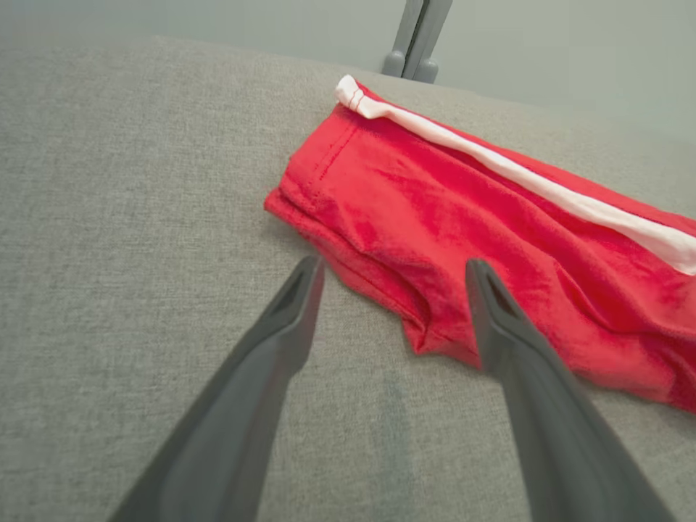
Point (114, 350) lies at roughly 5.3 inches from the camera.
Along the camera's viewing axis, point (253, 417) is 2.6 inches out.
By my estimate, point (132, 207) is 6.7 inches from the camera.
Of point (647, 417) and point (360, 55), the one with the larger depth is point (360, 55).
The depth of point (148, 174) exceeds that of point (157, 489) by 5.1 inches.
distance from point (253, 417) to point (148, 174) is roughly 6.2 inches
